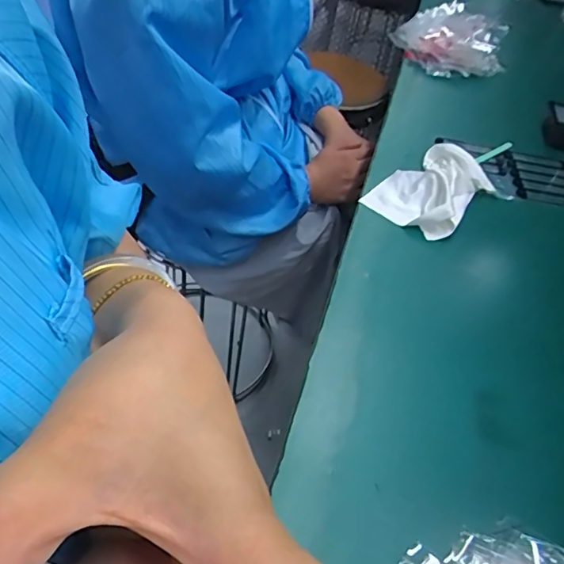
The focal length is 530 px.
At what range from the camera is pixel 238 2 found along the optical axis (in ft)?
1.811

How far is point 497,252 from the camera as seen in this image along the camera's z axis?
0.543 m

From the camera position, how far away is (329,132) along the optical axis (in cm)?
82.3

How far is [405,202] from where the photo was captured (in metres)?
0.530

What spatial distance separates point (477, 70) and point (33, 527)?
825 mm

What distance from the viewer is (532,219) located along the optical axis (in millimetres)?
563

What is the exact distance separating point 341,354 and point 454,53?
1.679ft

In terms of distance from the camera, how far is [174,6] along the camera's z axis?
0.499 meters

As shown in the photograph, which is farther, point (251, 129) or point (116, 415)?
point (251, 129)

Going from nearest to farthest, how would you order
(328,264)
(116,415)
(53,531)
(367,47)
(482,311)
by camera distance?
(53,531), (116,415), (482,311), (328,264), (367,47)

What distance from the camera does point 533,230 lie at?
55.7 centimetres

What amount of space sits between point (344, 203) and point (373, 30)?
4.385 ft

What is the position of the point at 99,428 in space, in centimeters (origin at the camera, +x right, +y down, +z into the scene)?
(-4.5, 3.6, 13.0)

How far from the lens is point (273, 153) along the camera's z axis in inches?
28.43

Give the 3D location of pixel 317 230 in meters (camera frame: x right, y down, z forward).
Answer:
(0.052, -0.077, 0.784)

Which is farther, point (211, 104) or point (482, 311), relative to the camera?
point (211, 104)

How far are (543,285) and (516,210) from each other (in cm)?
9.3

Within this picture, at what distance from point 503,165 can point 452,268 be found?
0.171 meters

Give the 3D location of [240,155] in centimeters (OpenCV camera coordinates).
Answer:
(-5.0, -15.1, 63.2)

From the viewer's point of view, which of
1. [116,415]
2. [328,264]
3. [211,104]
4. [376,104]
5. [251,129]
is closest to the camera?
[116,415]

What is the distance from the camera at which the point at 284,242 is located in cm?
78.5

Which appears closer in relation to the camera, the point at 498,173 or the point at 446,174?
the point at 446,174

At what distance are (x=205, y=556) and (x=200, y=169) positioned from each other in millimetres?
531
